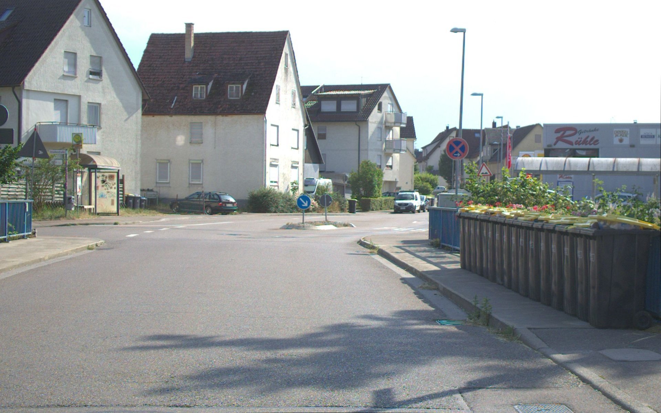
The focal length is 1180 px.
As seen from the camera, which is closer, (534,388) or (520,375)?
(534,388)

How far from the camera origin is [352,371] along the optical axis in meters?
9.95

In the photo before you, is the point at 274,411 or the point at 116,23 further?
the point at 116,23

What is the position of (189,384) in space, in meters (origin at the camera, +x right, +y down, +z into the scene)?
(-1.09, 1.43, 9.28)

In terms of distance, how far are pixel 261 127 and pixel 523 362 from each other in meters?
69.8

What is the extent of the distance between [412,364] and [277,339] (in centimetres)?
196

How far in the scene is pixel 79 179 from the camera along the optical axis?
47110 millimetres

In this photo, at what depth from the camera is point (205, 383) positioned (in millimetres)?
9296

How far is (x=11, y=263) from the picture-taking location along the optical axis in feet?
69.5

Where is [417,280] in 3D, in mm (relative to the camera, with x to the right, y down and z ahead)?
(1515, 1311, 19946)

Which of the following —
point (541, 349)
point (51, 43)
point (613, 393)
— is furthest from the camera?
point (51, 43)

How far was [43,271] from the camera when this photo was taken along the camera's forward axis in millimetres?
20509

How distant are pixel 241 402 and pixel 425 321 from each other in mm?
5890

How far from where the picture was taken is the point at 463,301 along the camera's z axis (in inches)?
638

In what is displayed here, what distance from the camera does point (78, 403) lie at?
336 inches

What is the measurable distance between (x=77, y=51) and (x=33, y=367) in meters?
55.2

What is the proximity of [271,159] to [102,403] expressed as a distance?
71.5 metres

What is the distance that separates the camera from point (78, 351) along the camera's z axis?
10788mm

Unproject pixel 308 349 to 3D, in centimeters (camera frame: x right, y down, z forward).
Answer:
(-19, 138, 1115)

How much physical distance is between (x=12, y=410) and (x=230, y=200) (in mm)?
65542

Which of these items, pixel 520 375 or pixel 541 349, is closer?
pixel 520 375

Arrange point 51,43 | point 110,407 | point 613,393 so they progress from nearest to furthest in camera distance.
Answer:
point 110,407 < point 613,393 < point 51,43

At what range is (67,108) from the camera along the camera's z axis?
2475 inches
